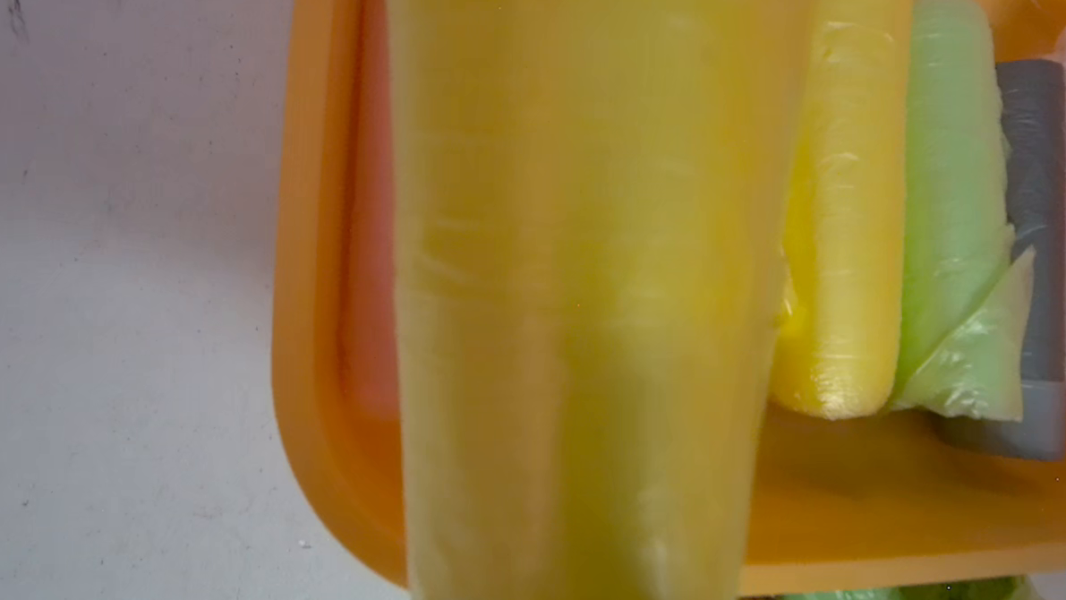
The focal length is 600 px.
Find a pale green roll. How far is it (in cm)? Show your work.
Position in the image: (966, 287)
Edge pixels: (958, 416), (979, 6)
Size in the image = √((979 − 958)² + (416 − 6)²) = 411 px
Physical size ≈ 14.0 cm
Distance from the camera = focal length × physical size / size in the image = 600 × 14.0 / 411 = 20.4 cm
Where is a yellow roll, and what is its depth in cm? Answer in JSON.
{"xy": [834, 363], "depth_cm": 20.1}
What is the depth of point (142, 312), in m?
0.18
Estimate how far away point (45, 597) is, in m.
0.17
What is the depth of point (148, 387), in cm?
17.6
